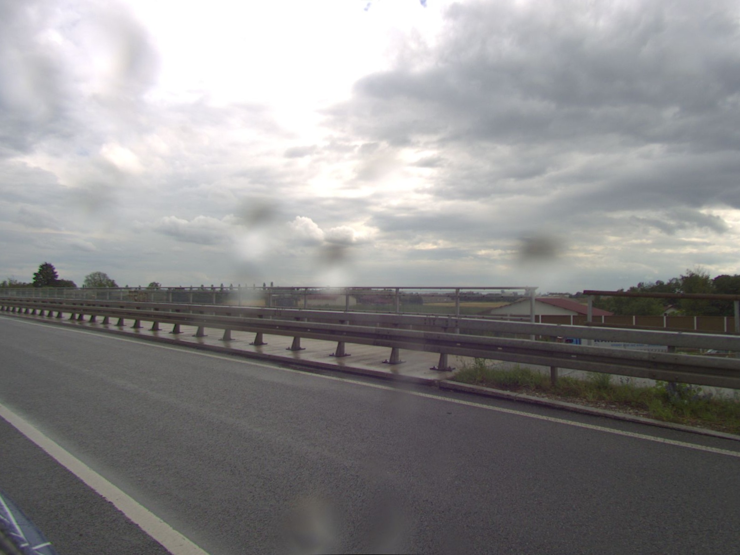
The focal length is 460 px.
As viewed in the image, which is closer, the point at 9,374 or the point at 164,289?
the point at 9,374

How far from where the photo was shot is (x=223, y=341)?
37.6ft

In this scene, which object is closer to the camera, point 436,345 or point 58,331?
point 436,345

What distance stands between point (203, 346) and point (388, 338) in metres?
5.10

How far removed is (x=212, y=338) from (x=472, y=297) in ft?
23.0

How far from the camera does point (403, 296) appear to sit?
38.8ft

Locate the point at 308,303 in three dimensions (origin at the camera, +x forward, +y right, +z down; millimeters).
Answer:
(14319, -1918, 770)

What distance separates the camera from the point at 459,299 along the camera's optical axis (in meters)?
10.8

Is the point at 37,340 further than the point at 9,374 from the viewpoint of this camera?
Yes

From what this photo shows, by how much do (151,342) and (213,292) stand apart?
5.81 meters

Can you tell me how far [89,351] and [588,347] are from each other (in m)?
10.3

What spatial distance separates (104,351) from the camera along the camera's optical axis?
10409 mm

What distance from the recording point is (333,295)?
13.6 meters

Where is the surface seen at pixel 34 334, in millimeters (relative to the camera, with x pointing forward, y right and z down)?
(14668, -10651, 1762)

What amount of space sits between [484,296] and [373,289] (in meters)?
3.23

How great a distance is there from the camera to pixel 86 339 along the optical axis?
13090 mm

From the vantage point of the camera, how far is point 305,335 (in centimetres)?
911

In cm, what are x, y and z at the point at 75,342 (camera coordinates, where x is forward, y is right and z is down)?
(1236, -788, 170)

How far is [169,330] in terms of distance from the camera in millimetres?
14584

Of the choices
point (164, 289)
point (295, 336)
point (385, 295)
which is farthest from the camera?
point (164, 289)

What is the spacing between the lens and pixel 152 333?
13.6m

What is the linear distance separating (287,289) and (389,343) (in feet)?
26.0

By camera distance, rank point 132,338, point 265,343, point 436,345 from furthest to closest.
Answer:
point 132,338, point 265,343, point 436,345
